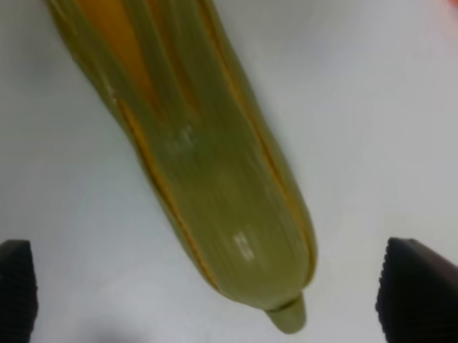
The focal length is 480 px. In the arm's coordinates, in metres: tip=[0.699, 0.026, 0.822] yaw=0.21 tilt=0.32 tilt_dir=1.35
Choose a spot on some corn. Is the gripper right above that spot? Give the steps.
Corn: pixel (209, 166)
Where the gripper would land: (194, 230)
Error right in the picture ≈ 0.005 m
Error up in the picture ≈ 0.022 m
Picture right, in the arm's axes = (cos(yaw), sin(yaw)) = (cos(0.21), sin(0.21)) = (0.978, 0.208)
Picture up, in the arm's axes = (-sin(yaw), cos(yaw)) = (-0.208, 0.978)
Move = error right × picture right + error up × picture up = 0.005 × (0.978, 0.208) + 0.022 × (-0.208, 0.978) = (0.000, 0.023) m
Target = tip + move = (0.699, 0.026) + (0.000, 0.023) = (0.699, 0.049) m
Distance to move = √(0.000² + 0.023²) = 0.023 m
Lined up (within 0.02 m)? 0.023 ≥ 0.02, so no
